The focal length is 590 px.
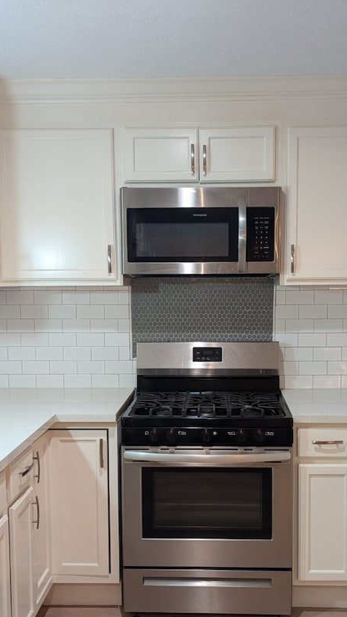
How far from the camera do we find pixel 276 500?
251 centimetres

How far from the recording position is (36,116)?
9.39ft

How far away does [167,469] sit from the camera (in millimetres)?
2558

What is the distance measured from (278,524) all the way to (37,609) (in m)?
1.08

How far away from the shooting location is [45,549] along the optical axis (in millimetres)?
2537

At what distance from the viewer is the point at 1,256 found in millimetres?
2889

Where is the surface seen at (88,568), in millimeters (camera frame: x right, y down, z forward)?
(-388, 1179, 2614)

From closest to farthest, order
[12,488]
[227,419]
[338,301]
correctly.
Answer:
[12,488] < [227,419] < [338,301]

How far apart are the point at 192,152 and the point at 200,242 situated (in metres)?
0.42

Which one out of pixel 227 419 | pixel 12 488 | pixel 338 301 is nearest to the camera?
pixel 12 488

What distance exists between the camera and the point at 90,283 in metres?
2.89

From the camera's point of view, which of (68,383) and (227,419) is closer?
(227,419)

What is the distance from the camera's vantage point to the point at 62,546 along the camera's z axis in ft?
8.56

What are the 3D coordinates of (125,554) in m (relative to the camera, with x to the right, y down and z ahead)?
(-0.22, 1.10, 2.57)

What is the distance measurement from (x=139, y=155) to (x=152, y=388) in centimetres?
116

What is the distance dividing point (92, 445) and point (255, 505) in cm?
77

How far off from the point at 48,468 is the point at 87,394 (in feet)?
1.67

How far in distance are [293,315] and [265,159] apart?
32.2 inches

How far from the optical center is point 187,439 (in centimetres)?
251

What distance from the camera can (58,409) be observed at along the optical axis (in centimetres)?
264

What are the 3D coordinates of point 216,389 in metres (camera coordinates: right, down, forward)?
(0.23, 0.42, 3.08)

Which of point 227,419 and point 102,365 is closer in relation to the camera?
point 227,419
